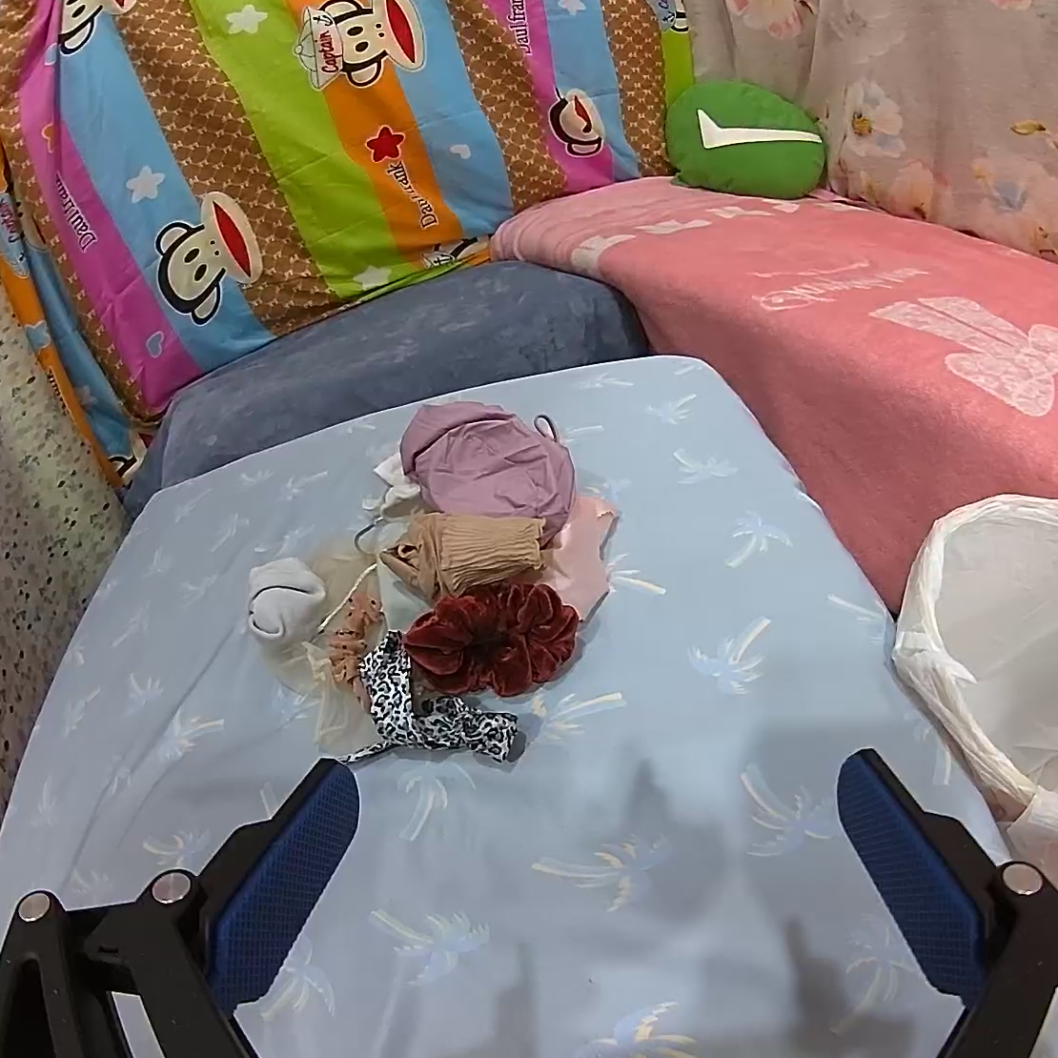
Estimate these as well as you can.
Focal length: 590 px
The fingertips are thirteen centimetres off the table.
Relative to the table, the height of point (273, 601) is four centimetres.
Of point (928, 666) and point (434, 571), point (928, 666) is lower.
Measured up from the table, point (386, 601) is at three centimetres.
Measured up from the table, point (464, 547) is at seven centimetres.
